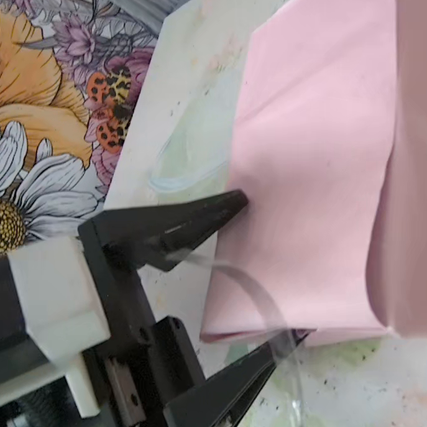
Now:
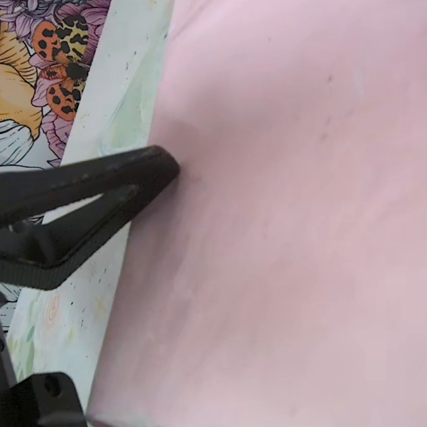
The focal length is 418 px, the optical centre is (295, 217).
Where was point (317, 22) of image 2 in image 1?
[326, 137]
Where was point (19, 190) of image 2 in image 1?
[176, 213]
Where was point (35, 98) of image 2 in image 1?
[87, 135]
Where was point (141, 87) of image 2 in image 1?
[186, 132]
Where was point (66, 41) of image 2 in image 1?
[113, 87]
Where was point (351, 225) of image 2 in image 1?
[340, 226]
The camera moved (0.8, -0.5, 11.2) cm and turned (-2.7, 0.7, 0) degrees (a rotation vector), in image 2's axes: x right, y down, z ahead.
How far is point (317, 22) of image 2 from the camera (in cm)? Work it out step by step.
Match in image 1: (326, 137)
Lens distortion: small, but non-square pixels can throw off triangulation
Depth by eye ≈ 9.5 cm
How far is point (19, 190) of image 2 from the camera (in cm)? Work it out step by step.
Match in image 1: (176, 213)
Lens distortion: small
Without the rotation = (176, 213) rotated by (2.7, -0.7, 0) degrees = (170, 193)
Shift in x = 170 - 19 = 151 px
Pixels from centre = 170 - 295 = -125 px
Depth = (focal length × move right - pixels from centre × move ahead) / shift = (418 × 0.8 - (-125) × 11.2) / 151 = (334.4 - (-1400)) / 151 = 1734.4 / 151 = 11.5 cm
